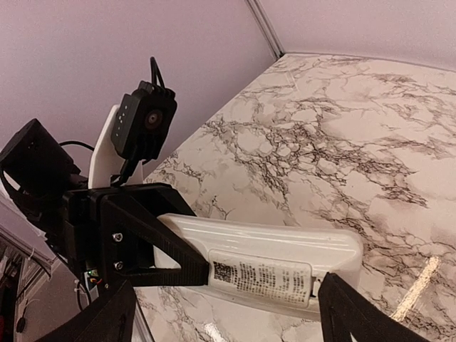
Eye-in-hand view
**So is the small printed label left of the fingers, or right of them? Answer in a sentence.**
Relative to the gripper, the small printed label is on the right.

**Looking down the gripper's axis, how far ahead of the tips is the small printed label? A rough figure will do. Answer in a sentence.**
The axial distance from the jaws to the small printed label is 1 centimetre.

